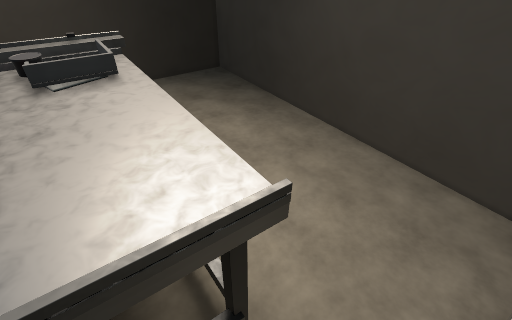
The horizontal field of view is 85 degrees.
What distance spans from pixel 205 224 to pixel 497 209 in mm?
1827

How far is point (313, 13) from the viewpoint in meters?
2.15

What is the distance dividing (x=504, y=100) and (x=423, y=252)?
0.86 m

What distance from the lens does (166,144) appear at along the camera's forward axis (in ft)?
2.51

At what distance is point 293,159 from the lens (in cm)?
198.1

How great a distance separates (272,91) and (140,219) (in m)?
2.53

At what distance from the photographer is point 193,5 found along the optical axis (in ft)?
10.14

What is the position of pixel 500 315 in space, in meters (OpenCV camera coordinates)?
(0.989, 0.629, 1.125)

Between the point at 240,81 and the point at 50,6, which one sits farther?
the point at 240,81

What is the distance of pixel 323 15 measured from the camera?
2082 millimetres

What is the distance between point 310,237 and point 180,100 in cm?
196.3

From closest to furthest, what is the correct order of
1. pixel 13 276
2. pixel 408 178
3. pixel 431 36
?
pixel 13 276 < pixel 431 36 < pixel 408 178

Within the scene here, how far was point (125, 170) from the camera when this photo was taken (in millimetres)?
671

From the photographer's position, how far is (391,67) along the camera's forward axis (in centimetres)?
179.4

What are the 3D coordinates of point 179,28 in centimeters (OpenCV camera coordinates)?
(-85.9, -147.7, 312.2)

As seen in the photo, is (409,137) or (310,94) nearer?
(409,137)

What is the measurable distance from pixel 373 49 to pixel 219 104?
1.44 meters

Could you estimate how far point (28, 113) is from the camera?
2.970 ft

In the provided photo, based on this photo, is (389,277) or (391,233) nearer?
(389,277)

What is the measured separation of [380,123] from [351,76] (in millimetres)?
408

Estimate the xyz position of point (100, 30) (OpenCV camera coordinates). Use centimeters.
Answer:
(-151.1, -125.9, 270.2)

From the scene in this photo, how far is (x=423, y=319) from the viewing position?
43.66 inches

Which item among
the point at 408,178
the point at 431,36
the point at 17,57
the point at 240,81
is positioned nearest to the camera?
the point at 17,57
